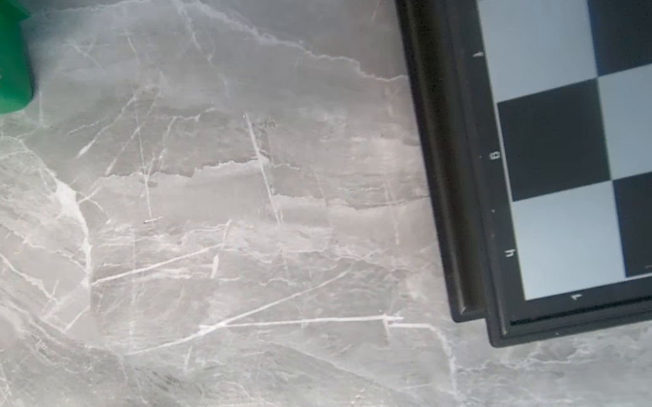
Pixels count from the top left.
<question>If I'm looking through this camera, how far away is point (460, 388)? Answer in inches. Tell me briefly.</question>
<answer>Measured from the camera, point (460, 388) is 8.7in away.</answer>
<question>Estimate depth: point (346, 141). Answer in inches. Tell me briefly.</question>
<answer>The camera is separated from point (346, 141) by 8.4in.</answer>
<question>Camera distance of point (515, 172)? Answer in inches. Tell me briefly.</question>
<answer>The scene depth at point (515, 172) is 7.3in.</answer>
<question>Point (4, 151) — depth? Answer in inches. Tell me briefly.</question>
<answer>Point (4, 151) has a depth from the camera of 7.5in.</answer>
